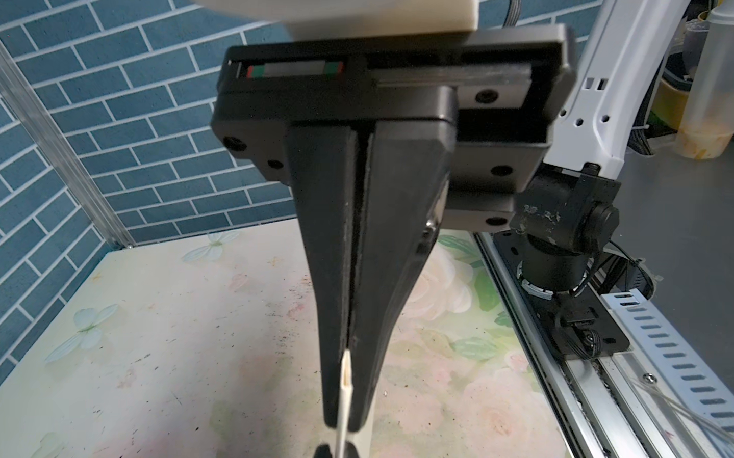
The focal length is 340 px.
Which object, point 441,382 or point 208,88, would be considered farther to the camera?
point 208,88

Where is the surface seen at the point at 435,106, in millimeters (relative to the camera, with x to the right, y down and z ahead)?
(17, -28, 91)

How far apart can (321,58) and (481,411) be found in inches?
13.23

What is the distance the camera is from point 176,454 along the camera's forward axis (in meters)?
0.329

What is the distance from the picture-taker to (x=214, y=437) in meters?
0.339

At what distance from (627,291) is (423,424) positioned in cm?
28.3

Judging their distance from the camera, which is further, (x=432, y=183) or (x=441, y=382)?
(x=441, y=382)

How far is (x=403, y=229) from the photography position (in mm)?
89

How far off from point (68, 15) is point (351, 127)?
2.232 ft

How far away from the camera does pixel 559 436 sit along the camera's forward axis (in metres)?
0.308

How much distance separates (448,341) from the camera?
15.71 inches

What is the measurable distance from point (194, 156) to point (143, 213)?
7.46 inches

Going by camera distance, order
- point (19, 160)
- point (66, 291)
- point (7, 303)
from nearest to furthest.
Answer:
point (7, 303), point (19, 160), point (66, 291)

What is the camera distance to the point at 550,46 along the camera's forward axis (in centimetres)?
9.5

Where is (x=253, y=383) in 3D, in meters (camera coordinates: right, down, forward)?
(-0.136, 0.174, 0.385)

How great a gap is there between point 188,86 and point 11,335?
0.472 m

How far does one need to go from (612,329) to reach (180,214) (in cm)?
75.3

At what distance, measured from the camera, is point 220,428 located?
0.347 metres

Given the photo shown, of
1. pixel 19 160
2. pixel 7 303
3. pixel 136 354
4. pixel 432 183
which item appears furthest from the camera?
pixel 19 160

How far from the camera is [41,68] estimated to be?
0.546 meters

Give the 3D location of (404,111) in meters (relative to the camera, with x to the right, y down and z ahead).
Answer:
(0.009, -0.027, 0.092)

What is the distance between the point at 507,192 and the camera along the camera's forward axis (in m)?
0.133
